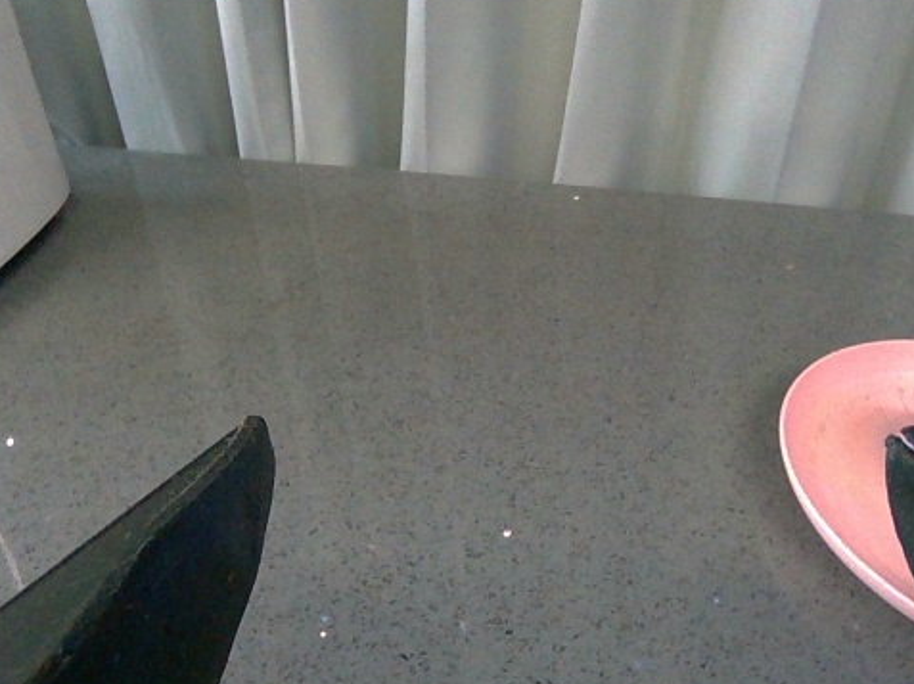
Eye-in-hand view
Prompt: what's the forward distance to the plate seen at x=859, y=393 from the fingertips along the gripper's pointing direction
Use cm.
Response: Around 29.1 centimeters

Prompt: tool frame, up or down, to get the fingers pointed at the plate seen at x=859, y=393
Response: Down

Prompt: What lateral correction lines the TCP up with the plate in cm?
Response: Right 20.8 centimeters

